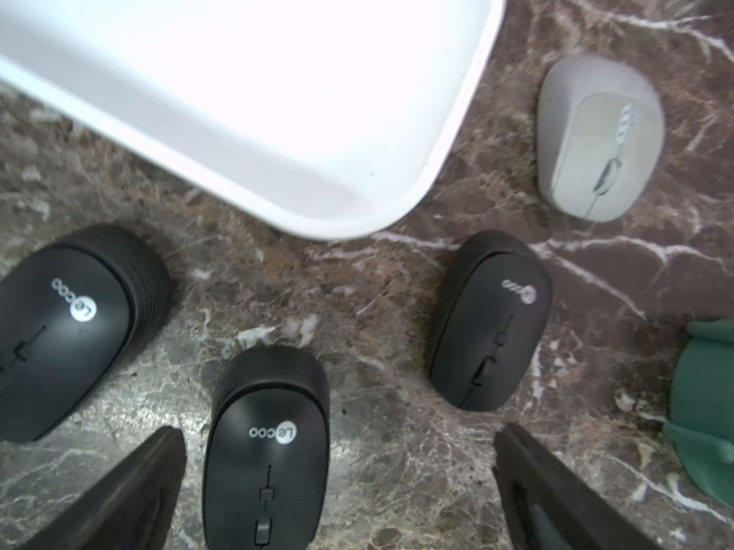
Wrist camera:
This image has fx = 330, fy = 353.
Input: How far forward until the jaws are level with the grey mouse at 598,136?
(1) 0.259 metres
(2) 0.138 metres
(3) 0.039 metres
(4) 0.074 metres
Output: (2) 0.138 metres
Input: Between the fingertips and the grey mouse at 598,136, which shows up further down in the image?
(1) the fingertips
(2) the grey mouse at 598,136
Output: (1) the fingertips
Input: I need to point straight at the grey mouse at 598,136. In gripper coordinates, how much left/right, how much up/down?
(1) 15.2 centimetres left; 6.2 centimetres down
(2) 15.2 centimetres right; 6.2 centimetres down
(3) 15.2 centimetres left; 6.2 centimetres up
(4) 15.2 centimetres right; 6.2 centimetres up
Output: (4) 15.2 centimetres right; 6.2 centimetres up
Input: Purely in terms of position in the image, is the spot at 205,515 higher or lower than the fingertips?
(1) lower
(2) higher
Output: (1) lower
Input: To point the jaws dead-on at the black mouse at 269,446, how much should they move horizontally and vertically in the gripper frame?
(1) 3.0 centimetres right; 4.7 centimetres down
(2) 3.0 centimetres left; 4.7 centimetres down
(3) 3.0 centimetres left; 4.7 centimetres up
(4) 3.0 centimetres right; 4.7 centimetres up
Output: (2) 3.0 centimetres left; 4.7 centimetres down
